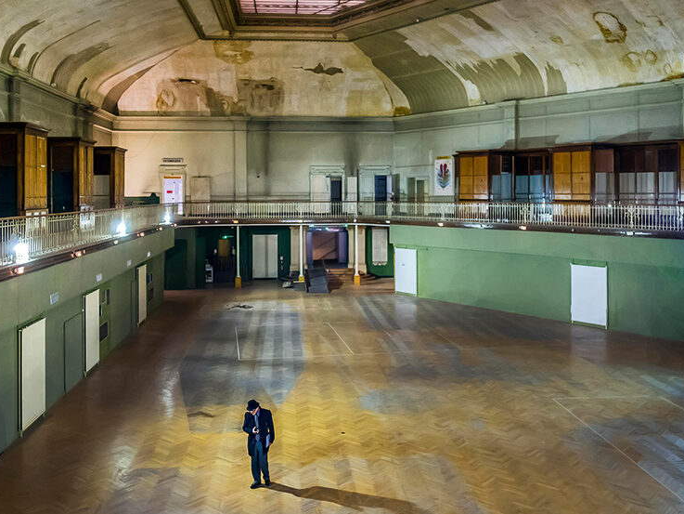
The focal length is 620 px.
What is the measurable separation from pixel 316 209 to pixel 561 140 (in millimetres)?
12425

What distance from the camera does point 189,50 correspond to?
27.6 meters

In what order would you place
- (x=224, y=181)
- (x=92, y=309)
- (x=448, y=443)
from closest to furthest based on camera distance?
(x=448, y=443) → (x=92, y=309) → (x=224, y=181)

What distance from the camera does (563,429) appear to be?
11825mm

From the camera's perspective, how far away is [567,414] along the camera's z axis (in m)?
12.7

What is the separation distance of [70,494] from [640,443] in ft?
31.2

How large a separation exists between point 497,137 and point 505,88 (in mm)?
2006

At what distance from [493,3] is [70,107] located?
15.5 meters

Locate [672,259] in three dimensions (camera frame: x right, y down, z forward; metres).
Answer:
(9.48, 0.08, 18.08)

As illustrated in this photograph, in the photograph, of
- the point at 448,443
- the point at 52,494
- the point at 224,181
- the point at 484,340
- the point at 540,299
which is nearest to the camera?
the point at 52,494

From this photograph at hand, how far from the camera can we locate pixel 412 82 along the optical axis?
29.5 metres

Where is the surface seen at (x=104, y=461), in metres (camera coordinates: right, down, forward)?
(-3.95, 3.39, 10.22)

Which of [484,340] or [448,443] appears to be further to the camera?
[484,340]

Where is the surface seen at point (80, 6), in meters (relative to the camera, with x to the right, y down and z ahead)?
(-7.08, -6.78, 16.63)

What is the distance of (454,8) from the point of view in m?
21.9

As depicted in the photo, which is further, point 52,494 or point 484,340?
point 484,340

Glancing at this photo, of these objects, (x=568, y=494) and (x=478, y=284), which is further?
(x=478, y=284)

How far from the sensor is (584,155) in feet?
71.3

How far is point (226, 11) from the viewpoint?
23689 millimetres

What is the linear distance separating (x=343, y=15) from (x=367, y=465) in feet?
66.1

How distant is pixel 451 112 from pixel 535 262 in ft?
29.0

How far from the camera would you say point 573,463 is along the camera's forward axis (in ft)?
33.9

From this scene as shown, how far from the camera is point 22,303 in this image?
1078cm
